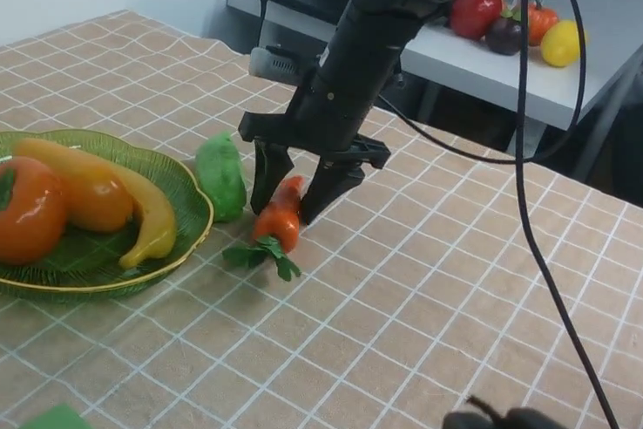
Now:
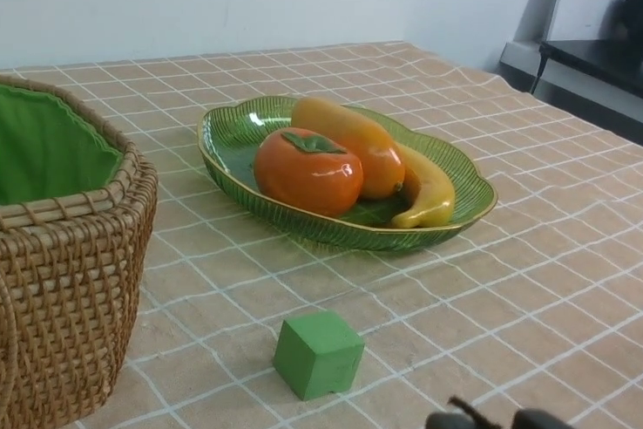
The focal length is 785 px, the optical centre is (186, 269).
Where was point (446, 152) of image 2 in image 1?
[165, 168]
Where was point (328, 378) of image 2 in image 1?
out of view
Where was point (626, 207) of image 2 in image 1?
hidden
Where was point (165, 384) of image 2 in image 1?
out of view
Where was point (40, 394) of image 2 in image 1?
out of view
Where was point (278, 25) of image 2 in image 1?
out of view
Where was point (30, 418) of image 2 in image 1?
out of view
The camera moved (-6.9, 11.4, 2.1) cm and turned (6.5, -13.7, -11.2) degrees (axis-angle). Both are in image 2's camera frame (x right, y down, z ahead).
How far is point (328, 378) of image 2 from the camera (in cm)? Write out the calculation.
In image 1: out of view, so can't triangulate
Estimated depth ≈ 46.6 cm
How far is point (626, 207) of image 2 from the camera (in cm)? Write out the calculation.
In image 1: hidden, so can't triangulate
Estimated depth ≈ 83.1 cm
